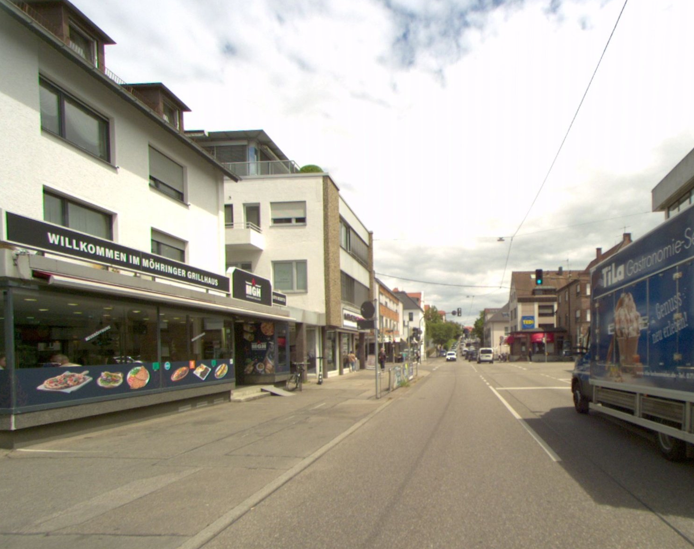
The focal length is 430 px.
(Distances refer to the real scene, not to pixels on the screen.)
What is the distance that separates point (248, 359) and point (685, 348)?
1469cm

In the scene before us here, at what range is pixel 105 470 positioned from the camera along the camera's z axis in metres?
6.62

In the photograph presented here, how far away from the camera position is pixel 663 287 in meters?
4.82

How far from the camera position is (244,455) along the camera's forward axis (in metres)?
7.03

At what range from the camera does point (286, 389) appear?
690 inches

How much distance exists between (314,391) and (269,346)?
287cm

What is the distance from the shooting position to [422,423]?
9.40 m

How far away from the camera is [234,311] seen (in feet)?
45.8

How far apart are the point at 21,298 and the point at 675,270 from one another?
9657 millimetres

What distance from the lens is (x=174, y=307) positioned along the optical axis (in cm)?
1085

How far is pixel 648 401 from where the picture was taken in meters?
5.00

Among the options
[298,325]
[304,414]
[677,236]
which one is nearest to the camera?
[677,236]

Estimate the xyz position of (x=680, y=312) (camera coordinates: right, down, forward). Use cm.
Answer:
(400, 39, 444)

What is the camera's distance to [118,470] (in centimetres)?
659

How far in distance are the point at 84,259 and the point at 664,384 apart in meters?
10.1

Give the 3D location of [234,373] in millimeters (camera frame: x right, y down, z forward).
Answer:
(-3300, 3099, 13745)

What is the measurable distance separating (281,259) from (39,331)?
10.3 metres

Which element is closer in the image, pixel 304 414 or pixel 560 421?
pixel 560 421

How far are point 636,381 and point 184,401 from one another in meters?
10.2

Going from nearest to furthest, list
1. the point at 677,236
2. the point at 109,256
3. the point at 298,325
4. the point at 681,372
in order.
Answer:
1. the point at 681,372
2. the point at 677,236
3. the point at 109,256
4. the point at 298,325

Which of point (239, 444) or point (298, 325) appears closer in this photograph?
point (239, 444)

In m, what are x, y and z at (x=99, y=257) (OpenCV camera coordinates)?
(-4.58, -0.20, 9.69)
